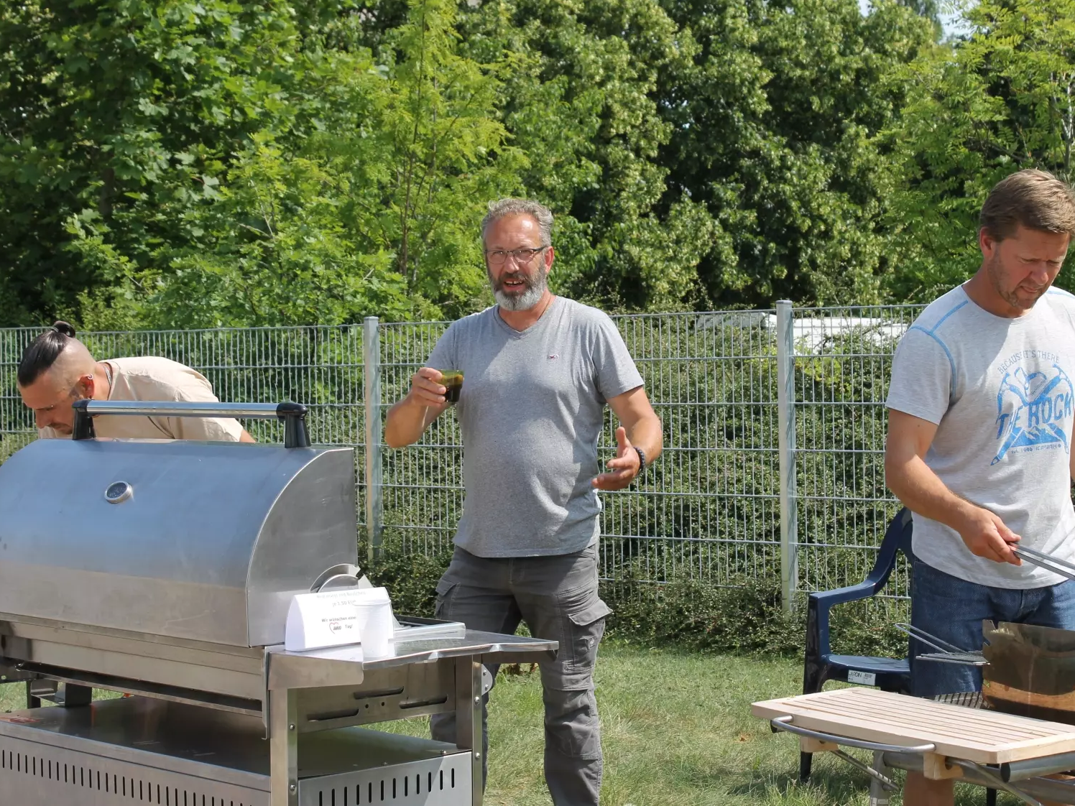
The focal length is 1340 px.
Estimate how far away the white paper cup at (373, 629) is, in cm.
249.6
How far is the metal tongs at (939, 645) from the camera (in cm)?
319.5
